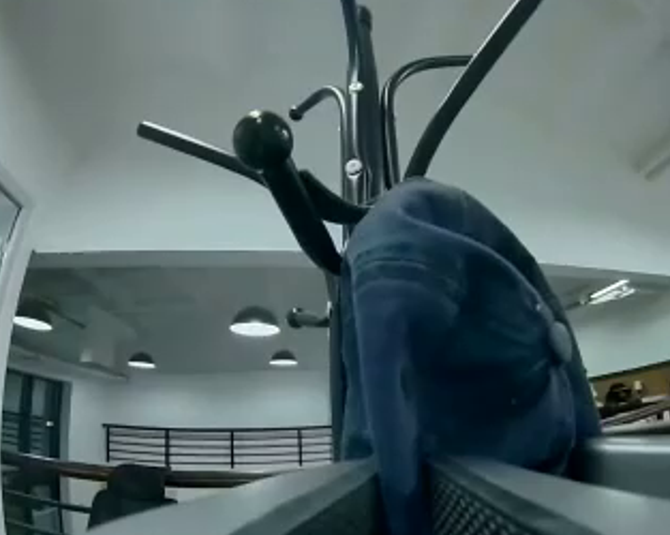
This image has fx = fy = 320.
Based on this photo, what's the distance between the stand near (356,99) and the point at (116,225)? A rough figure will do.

approx. 2.1 metres

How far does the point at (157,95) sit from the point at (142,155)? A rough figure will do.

approx. 0.5 metres

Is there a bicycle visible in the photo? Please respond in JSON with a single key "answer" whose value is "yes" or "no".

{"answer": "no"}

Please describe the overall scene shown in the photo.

The photo shows an indoor space viewed from a low angle, with a dark rack with curved arms rising in the foreground and a blue fabric item hanging from it. Behind it are pale walls, dome-shaped ceiling lamps and dark metal railings. Grey and black parts, probably belonging to the gripper, appear along the bottom edge.

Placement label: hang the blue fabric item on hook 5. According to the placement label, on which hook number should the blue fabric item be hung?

The blue fabric item should be hung on hook 5.

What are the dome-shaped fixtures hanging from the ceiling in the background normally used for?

They are normally used to light the room.

